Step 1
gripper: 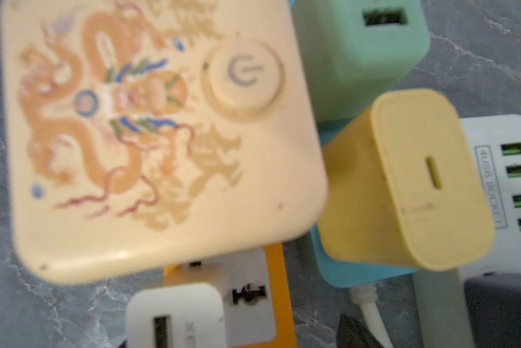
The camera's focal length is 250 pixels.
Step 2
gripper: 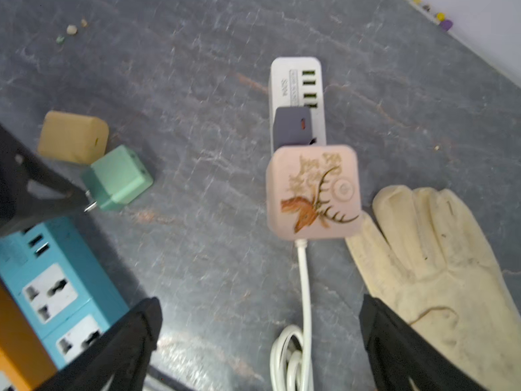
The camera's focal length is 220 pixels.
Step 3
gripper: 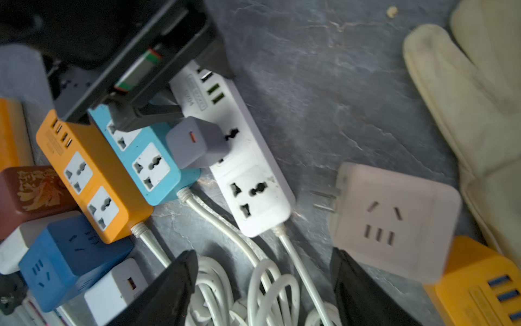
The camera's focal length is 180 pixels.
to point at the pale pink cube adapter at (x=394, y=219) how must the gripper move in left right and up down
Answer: Approximately 7.9 centimetres right and 1.0 centimetres up.
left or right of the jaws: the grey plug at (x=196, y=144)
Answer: Left, that's it.
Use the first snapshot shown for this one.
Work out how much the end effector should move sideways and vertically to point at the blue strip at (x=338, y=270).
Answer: 3.6 centimetres right and 1.8 centimetres up, roughly.
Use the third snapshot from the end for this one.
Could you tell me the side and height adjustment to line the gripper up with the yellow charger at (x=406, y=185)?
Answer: Approximately 3.8 centimetres right and 6.3 centimetres up.
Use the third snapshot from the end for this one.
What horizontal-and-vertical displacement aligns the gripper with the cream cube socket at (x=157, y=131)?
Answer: Shift 1.7 centimetres left and 7.7 centimetres up.
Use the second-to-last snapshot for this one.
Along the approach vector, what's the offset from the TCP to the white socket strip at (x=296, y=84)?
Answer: 17.0 centimetres along the approach axis.
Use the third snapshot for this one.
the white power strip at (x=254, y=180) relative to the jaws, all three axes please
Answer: 0.7 centimetres left, 0.5 centimetres up and 6.7 centimetres forward, gripper frame.
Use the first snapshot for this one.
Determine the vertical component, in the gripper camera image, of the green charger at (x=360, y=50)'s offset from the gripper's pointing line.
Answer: Should be 9.0 centimetres up.
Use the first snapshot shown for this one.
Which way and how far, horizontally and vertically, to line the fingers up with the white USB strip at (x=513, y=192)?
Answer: Shift it 11.3 centimetres right and 4.1 centimetres up.
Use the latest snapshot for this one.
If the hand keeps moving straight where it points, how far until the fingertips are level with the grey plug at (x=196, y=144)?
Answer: Around 5.6 centimetres to go.
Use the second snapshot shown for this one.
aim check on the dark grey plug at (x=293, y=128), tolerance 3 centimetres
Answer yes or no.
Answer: No
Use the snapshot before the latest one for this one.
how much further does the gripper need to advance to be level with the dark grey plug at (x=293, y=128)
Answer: I'd say 11.2 centimetres.
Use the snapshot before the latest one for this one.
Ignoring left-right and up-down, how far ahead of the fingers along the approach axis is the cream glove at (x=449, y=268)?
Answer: Close to 10.2 centimetres.
